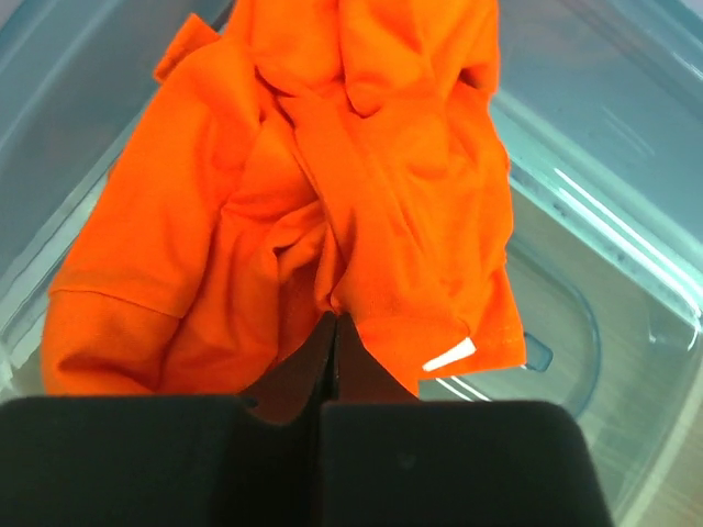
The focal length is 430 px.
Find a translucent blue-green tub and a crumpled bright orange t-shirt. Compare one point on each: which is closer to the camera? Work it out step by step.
Translucent blue-green tub: pixel (615, 164), depth ≈ 21.3 cm
Crumpled bright orange t-shirt: pixel (330, 187), depth ≈ 13.6 cm
Compare the depths: 13.6 < 21.3
Closer to the camera: crumpled bright orange t-shirt
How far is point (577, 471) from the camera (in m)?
0.030
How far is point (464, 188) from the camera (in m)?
0.158
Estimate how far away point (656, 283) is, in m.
0.235
